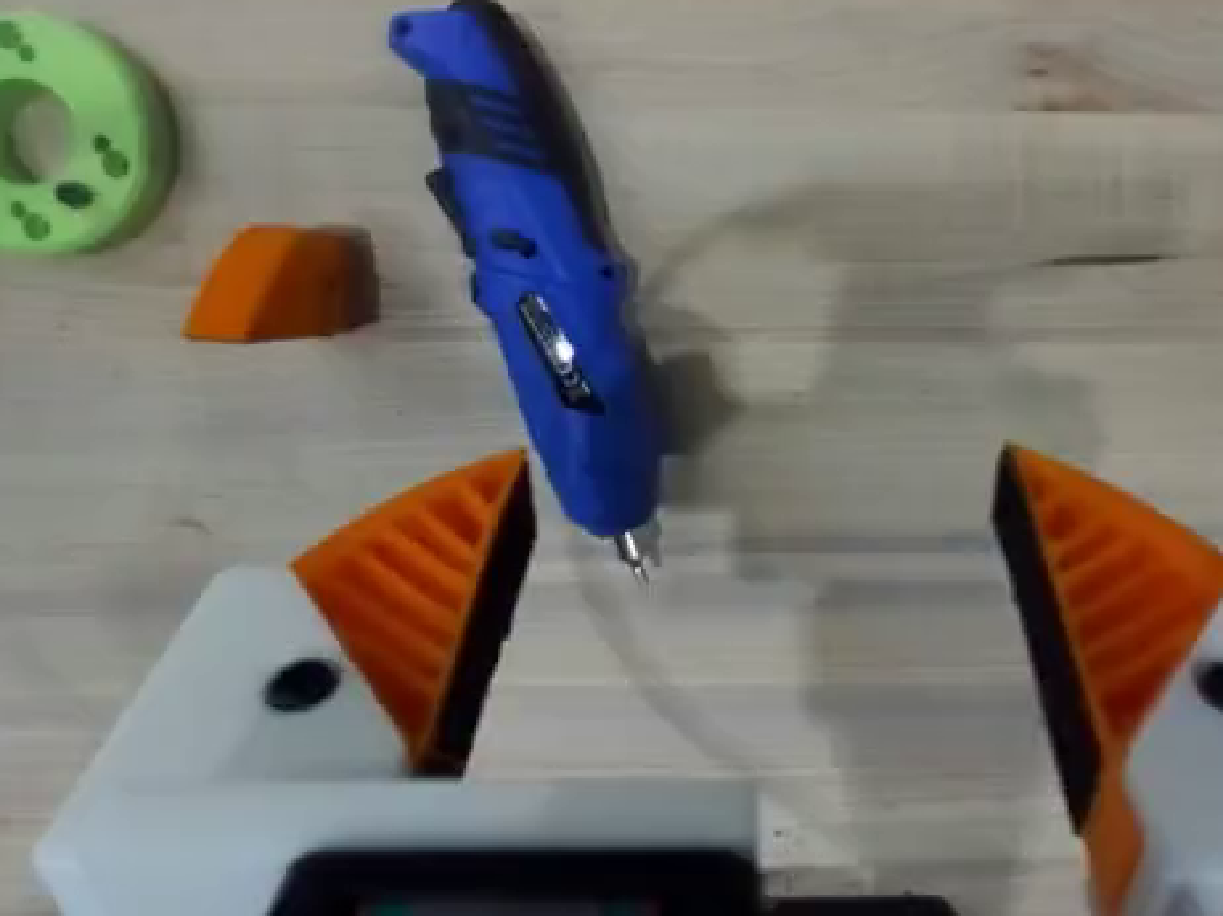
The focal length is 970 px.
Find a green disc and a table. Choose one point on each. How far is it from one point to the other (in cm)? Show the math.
Green disc: pixel (38, 131), depth ≈ 37.2 cm
Table: pixel (1155, 178), depth ≈ 38.9 cm
Difference in the image plane ≈ 43.7 cm
Depth difference = 38.9 - 37.2 = 1.7 cm
Straight-line distance = sqrt(difference in the image plane^2 + depth difference^2) = sqrt(43.7^2 + 1.7^2) = 43.7 cm
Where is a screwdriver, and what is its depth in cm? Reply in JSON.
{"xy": [541, 297], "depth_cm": 34.7}
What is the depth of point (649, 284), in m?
0.39
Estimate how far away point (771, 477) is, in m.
0.40
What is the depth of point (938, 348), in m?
0.40
